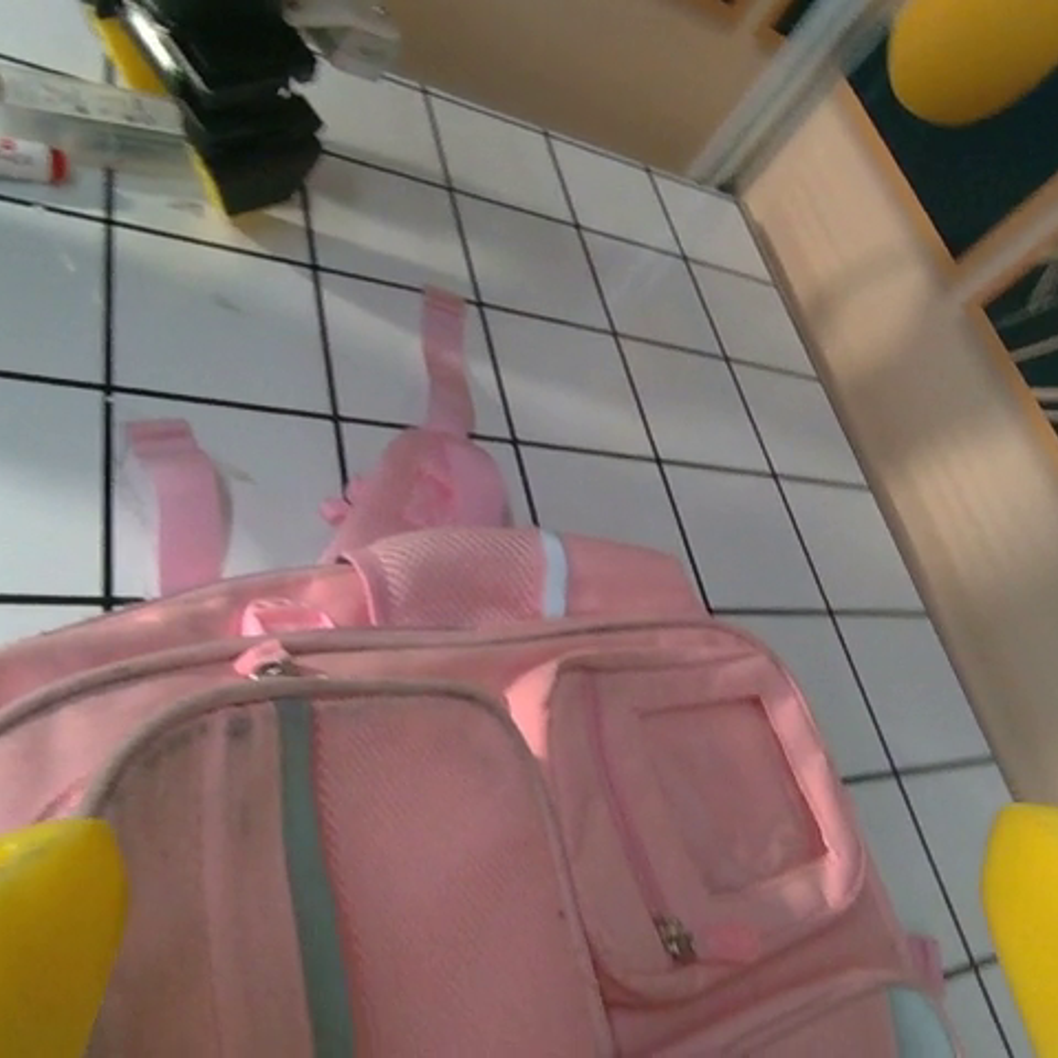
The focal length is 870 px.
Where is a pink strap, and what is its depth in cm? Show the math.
Location: (192, 512)
Edges: (156, 506), (223, 492)
Apparent size = √((223 - 156)² + (506 - 492)²) = 68 px
True size ≈ 2.7 cm
Depth = focal length · true size / apparent size = 870 · 2.7 / 68 = 34.5 cm
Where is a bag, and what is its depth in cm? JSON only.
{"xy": [452, 787], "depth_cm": 23.8}
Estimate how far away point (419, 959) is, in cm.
21.2
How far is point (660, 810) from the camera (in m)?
0.310
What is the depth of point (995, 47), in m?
0.614
